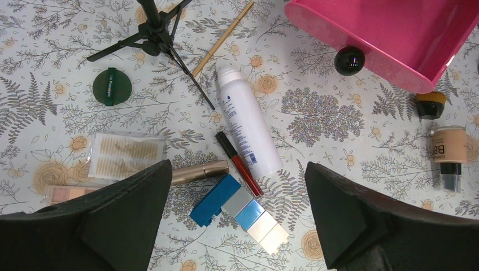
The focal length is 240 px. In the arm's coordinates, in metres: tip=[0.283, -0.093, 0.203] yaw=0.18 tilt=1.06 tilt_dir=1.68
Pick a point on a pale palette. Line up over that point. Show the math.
Pale palette: pixel (68, 193)
Spot straight below the gripper: (225, 175)
Error right in the image ≈ -0.199 m
Error up in the image ≈ -0.023 m
Image right, in the arm's axes = (cos(yaw), sin(yaw)) = (cos(0.18), sin(0.18)) = (0.984, 0.179)
Image up, in the arm's axes = (-sin(yaw), cos(yaw)) = (-0.179, 0.984)
Move = error right × image right + error up × image up = -0.199 × (0.984, 0.179) + (-0.023) × (-0.179, 0.984) = (-0.192, -0.058) m
Target = tip + move = (0.283, -0.093) + (-0.192, -0.058) = (0.091, -0.151) m
Length of the move = √((-0.192)² + (-0.058)²) = 0.201 m
Lined up before the move (within 0.02 m)? 0.201 ≥ 0.02, so no
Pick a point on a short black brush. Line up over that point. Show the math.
Short black brush: pixel (430, 104)
Spot straight below the gripper: (225, 175)
Error right in the image ≈ 0.308 m
Error up in the image ≈ 0.105 m
Image right, in the arm's axes = (cos(yaw), sin(yaw)) = (cos(0.18), sin(0.18)) = (0.984, 0.179)
Image up, in the arm's axes = (-sin(yaw), cos(yaw)) = (-0.179, 0.984)
Move = error right × image right + error up × image up = 0.308 × (0.984, 0.179) + 0.105 × (-0.179, 0.984) = (0.284, 0.158) m
Target = tip + move = (0.283, -0.093) + (0.284, 0.158) = (0.567, 0.065) m
Length of the move = √(0.284² + 0.158²) = 0.325 m
Lined up before the move (within 0.02 m)? 0.325 ≥ 0.02, so no
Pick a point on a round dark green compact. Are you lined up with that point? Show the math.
Round dark green compact: pixel (112, 86)
Spot straight below the gripper: (225, 175)
Error right in the image ≈ -0.154 m
Error up in the image ≈ 0.121 m
Image right, in the arm's axes = (cos(yaw), sin(yaw)) = (cos(0.18), sin(0.18)) = (0.984, 0.179)
Image up, in the arm's axes = (-sin(yaw), cos(yaw)) = (-0.179, 0.984)
Move = error right × image right + error up × image up = -0.154 × (0.984, 0.179) + 0.121 × (-0.179, 0.984) = (-0.173, 0.091) m
Target = tip + move = (0.283, -0.093) + (-0.173, 0.091) = (0.110, -0.002) m
Length of the move = √((-0.173)² + 0.091²) = 0.195 m
Lined up (within 0.02 m)? 0.195 ≥ 0.02, so no
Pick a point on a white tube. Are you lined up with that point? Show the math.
White tube: pixel (245, 121)
Spot straight below the gripper: (225, 175)
Error right in the image ≈ 0.026 m
Error up in the image ≈ 0.067 m
Image right, in the arm's axes = (cos(yaw), sin(yaw)) = (cos(0.18), sin(0.18)) = (0.984, 0.179)
Image up, in the arm's axes = (-sin(yaw), cos(yaw)) = (-0.179, 0.984)
Move = error right × image right + error up × image up = 0.026 × (0.984, 0.179) + 0.067 × (-0.179, 0.984) = (0.014, 0.071) m
Target = tip + move = (0.283, -0.093) + (0.014, 0.071) = (0.297, -0.022) m
Length of the move = √(0.014² + 0.071²) = 0.072 m
Lined up (within 0.02 m)? 0.072 ≥ 0.02, so no
